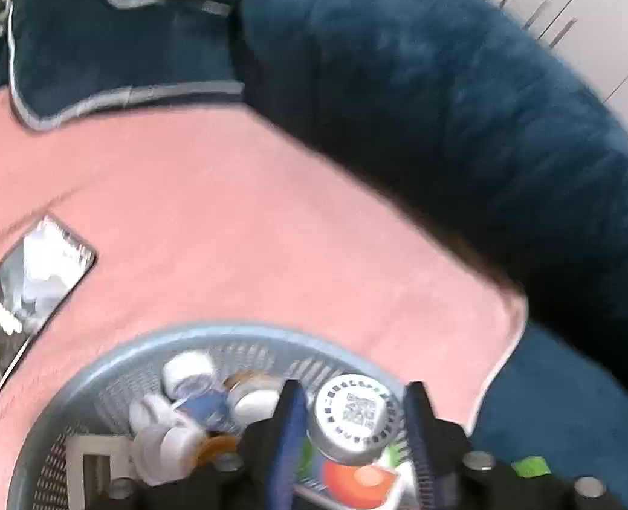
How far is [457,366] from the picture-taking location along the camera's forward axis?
0.356 meters

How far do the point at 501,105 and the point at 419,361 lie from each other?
1.057 feet

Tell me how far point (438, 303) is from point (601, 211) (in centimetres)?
24.6

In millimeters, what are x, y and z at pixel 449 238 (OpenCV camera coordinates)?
(190, -26, 504)

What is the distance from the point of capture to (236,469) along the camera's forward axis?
76 mm

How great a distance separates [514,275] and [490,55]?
0.312 metres

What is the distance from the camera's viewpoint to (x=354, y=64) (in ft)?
1.407

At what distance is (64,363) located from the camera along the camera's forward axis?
0.218 meters

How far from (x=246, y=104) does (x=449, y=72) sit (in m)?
0.278

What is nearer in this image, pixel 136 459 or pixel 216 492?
pixel 216 492

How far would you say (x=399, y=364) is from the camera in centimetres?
32.9

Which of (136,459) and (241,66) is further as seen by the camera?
(241,66)

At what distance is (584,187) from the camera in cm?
36.7

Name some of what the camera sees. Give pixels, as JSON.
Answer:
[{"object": "crowded grey mesh basket", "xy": [59, 476]}]

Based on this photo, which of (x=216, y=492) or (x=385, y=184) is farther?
(x=385, y=184)

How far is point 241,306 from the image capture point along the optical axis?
30.6 cm

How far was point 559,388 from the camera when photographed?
40.7 centimetres

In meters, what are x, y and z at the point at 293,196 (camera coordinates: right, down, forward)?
(-0.024, -0.066, 0.422)
